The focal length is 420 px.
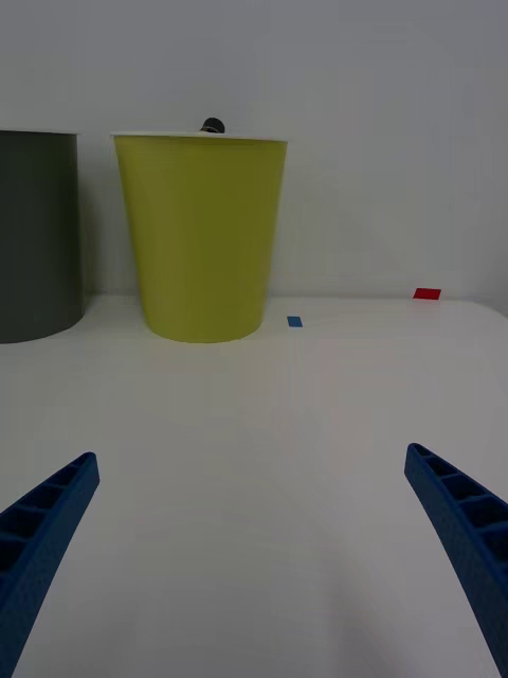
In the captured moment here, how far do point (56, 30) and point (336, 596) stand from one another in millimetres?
650

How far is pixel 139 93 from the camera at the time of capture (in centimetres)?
53.7

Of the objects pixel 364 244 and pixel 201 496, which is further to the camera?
pixel 364 244

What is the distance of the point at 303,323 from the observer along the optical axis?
57.8 cm

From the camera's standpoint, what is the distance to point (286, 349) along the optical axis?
0.502 m

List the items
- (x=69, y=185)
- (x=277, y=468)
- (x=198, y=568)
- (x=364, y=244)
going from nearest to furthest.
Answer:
(x=198, y=568) → (x=277, y=468) → (x=69, y=185) → (x=364, y=244)

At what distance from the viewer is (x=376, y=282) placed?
2.239 feet

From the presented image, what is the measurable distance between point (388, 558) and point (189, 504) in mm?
130

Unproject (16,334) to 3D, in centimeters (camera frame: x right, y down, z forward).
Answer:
(-27.6, -0.7, 48.2)

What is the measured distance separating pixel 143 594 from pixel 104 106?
0.564 m

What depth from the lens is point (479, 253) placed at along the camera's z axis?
2.195 ft

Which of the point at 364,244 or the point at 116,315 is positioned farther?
the point at 364,244

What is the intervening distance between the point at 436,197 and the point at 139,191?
0.444 m

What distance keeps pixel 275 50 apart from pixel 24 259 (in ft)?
1.323

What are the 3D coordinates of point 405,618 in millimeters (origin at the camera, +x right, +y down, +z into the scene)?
(80, 146, 215)

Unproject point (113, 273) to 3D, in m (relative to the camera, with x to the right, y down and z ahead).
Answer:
(-0.216, -0.103, 0.647)

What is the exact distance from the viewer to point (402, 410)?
1.286ft

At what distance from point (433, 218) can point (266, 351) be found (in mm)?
362

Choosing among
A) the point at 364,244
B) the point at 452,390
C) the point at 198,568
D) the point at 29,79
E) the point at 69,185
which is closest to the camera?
the point at 198,568

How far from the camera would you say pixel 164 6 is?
497mm

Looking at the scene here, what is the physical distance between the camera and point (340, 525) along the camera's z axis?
0.878 ft

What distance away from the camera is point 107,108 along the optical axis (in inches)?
21.36

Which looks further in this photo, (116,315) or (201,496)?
(116,315)
